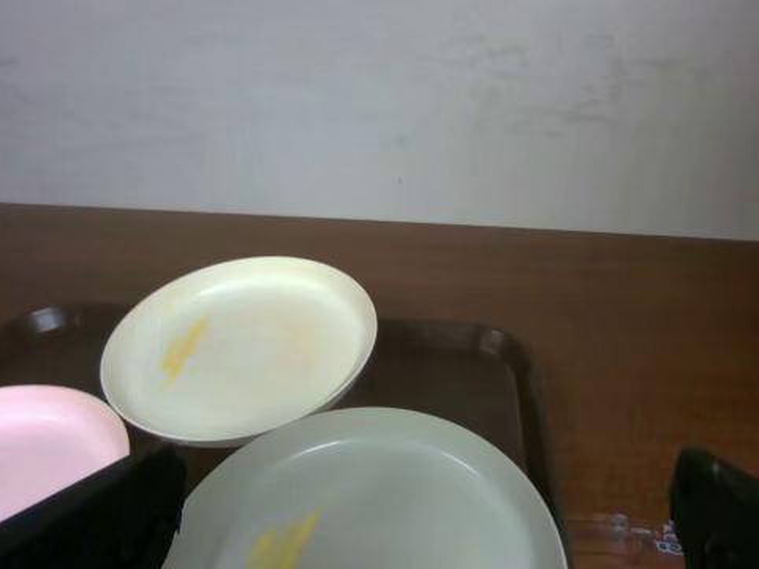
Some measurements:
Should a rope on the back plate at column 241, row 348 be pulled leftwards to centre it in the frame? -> no
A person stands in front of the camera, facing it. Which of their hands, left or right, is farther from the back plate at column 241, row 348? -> left
